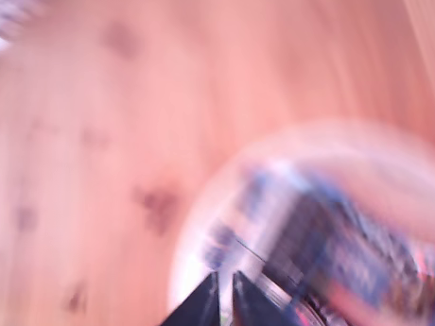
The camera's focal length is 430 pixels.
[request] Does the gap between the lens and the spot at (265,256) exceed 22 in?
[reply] nope
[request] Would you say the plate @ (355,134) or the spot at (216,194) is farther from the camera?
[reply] the spot at (216,194)
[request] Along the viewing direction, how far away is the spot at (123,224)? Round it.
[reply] 42 cm
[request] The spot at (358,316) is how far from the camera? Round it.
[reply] 26 cm
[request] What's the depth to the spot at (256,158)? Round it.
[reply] 35 cm
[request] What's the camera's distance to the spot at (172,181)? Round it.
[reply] 40 cm
